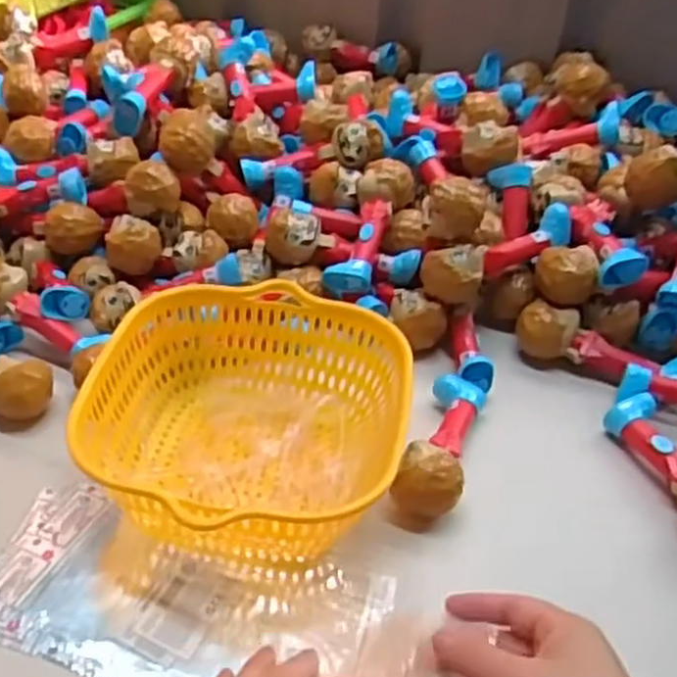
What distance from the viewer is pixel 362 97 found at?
0.828 meters

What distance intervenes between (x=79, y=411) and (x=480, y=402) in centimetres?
29.2

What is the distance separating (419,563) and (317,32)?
727 millimetres

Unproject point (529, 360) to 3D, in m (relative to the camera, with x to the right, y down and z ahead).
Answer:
(0.149, 0.019, 0.638)

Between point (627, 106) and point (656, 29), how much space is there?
3.95 inches

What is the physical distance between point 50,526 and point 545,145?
1.826ft

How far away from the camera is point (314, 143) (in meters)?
0.717

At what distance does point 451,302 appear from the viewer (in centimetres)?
62.3

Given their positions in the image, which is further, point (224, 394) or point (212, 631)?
point (224, 394)

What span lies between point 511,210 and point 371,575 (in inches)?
13.72

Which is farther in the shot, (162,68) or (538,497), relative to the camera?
(162,68)

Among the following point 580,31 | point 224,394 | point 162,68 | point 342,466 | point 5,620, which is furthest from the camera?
point 580,31

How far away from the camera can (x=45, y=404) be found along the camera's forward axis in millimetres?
548

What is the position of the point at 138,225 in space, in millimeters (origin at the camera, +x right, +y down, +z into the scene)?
(-163, -90, 626)

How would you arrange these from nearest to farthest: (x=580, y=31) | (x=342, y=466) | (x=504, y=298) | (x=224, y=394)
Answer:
(x=342, y=466)
(x=224, y=394)
(x=504, y=298)
(x=580, y=31)

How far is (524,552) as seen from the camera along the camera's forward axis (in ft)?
1.742

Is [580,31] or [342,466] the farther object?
[580,31]

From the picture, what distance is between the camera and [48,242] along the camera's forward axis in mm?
644

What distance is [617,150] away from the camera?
76.2cm

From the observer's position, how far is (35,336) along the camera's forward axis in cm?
60.9

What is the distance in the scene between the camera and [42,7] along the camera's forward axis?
3.028ft

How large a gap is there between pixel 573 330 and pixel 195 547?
336 mm

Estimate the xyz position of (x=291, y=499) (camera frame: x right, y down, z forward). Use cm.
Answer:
(-3.1, 10.6, 50.2)
